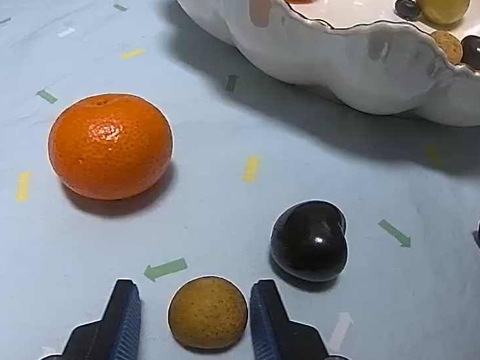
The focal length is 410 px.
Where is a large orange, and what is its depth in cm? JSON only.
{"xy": [112, 142], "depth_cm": 13.6}
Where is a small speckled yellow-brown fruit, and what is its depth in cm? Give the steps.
Position in the image: (207, 309)
Endpoints: (168, 312), (247, 312)
Size in pixels = 247 - 168 = 79 px
True size ≈ 2.3 cm
Distance from the camera = focal length × true size / size in pixels = 410 × 2.3 / 79 = 11.9 cm
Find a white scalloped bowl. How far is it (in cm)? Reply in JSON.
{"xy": [332, 41], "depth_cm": 13.9}
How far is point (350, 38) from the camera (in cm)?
13.2
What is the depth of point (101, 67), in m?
0.22
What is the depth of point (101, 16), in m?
0.26
